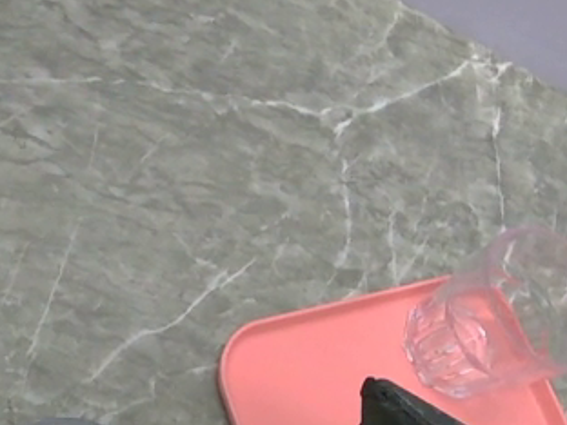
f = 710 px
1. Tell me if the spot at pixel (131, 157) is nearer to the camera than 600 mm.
yes
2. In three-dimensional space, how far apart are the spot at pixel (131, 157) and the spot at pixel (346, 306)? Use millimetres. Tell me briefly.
Estimated: 160 mm.
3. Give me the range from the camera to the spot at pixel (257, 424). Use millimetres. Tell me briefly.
Close to 386 mm.
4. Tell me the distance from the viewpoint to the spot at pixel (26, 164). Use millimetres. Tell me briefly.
Estimated at 404 mm.
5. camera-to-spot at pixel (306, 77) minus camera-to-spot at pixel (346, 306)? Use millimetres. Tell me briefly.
91 mm, approximately.
